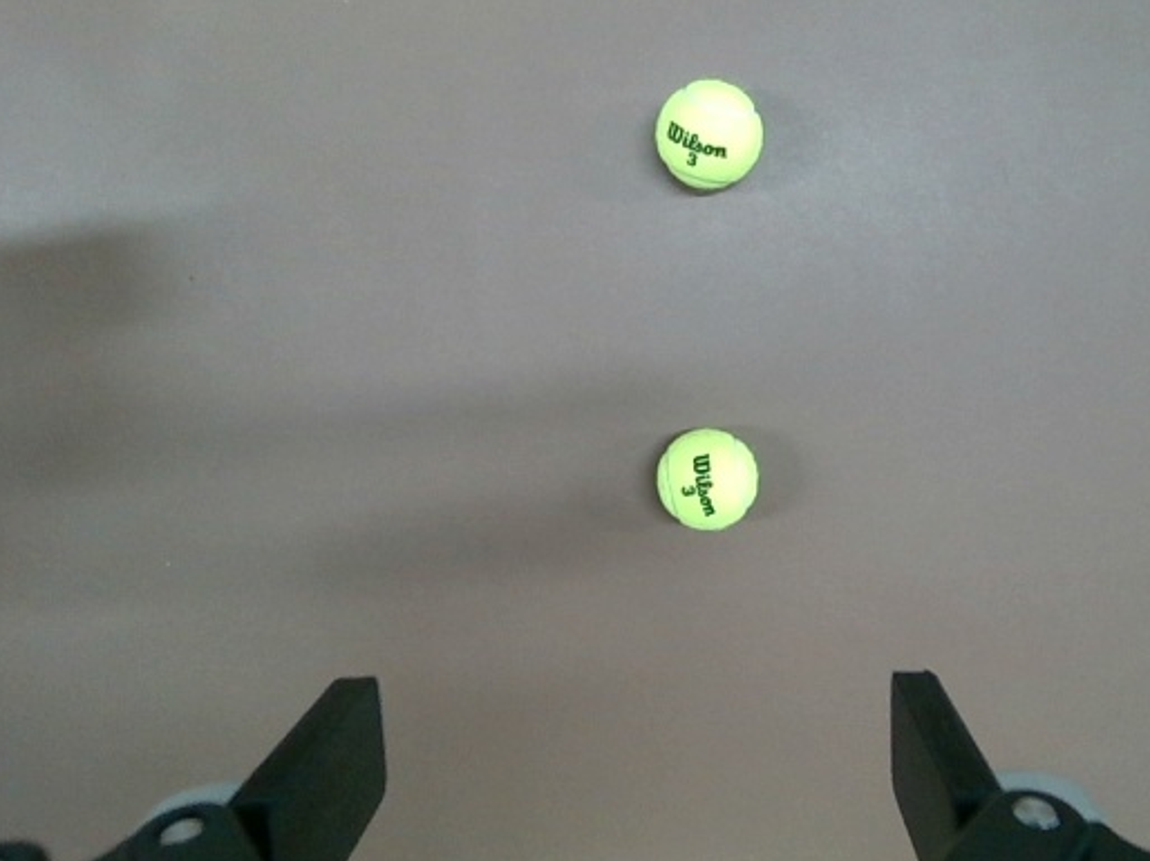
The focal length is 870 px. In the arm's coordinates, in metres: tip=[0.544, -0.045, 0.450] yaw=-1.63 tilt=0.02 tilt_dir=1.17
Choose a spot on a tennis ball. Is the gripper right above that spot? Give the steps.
Tennis ball: pixel (712, 126)
Spot straight below the gripper: (685, 387)
Error right in the picture ≈ 0.021 m
Error up in the picture ≈ 0.173 m
Picture right, in the arm's axes = (cos(yaw), sin(yaw)) = (cos(-1.63), sin(-1.63)) = (-0.059, -0.998)
Picture up, in the arm's axes = (-sin(yaw), cos(yaw)) = (0.998, -0.059)
Move = error right * picture right + error up * picture up = 0.021 * (-0.059, -0.998) + 0.173 * (0.998, -0.059) = (0.171, -0.031) m
Goal = tip + move = (0.544, -0.045) + (0.171, -0.031) = (0.715, -0.076) m
Length of the move = sqrt(0.171^2 + (-0.031)^2) = 0.174 m
Lined up (within 0.02 m)? 0.174 >= 0.02, so no
